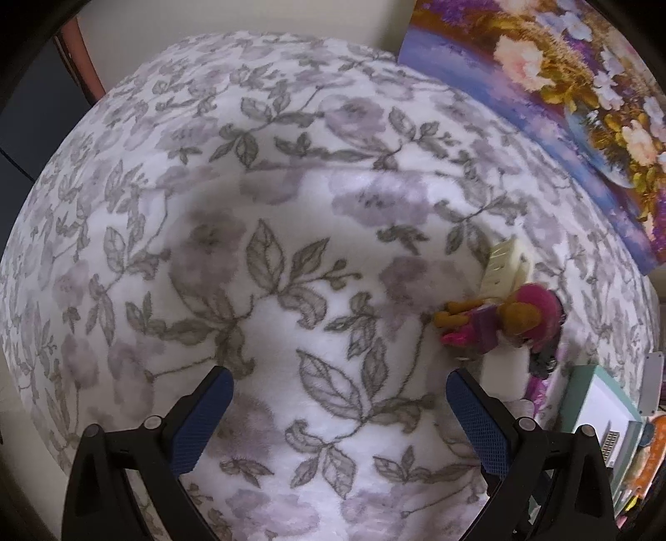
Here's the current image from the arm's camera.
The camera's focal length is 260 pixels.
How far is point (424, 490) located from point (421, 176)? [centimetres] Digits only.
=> 23.4
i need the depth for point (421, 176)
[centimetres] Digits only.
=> 17.3
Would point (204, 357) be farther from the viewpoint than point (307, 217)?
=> nope
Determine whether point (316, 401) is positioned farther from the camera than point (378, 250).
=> nope
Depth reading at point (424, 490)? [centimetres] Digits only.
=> 13.6
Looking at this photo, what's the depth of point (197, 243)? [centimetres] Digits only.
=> 16.1
